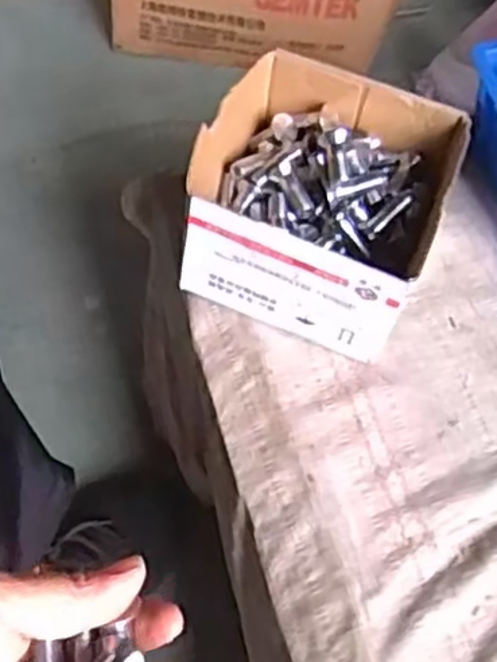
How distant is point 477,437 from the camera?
1.574 feet

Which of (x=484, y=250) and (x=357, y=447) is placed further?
(x=484, y=250)

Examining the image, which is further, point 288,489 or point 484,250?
point 484,250

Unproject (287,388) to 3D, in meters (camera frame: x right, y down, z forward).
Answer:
(0.022, 0.033, 0.481)

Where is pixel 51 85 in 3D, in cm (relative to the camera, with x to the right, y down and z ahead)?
(-25.5, -31.8, 105.4)

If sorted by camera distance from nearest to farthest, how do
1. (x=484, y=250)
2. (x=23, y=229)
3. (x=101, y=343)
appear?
1. (x=484, y=250)
2. (x=101, y=343)
3. (x=23, y=229)

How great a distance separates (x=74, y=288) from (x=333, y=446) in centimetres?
48.5

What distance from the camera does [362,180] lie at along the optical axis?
0.503 metres

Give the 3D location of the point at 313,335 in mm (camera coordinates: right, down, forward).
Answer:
(39, 3, 500)

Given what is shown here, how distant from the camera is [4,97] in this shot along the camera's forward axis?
103.2cm

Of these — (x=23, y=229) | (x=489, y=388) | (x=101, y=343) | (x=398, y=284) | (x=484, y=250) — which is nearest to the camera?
(x=398, y=284)

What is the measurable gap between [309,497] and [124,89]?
77.1 centimetres

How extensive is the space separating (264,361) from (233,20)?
696 millimetres

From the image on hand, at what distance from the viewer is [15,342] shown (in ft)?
2.724

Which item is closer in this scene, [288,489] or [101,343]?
[288,489]

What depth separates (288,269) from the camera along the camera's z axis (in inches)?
17.90

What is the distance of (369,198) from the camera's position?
509 millimetres

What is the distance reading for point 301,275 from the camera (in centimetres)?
45.4

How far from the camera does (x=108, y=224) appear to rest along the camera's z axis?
94.1 centimetres

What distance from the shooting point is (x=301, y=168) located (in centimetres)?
52.5

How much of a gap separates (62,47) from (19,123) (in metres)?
0.147

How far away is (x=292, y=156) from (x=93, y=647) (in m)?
0.336

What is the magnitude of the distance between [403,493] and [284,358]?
0.336ft
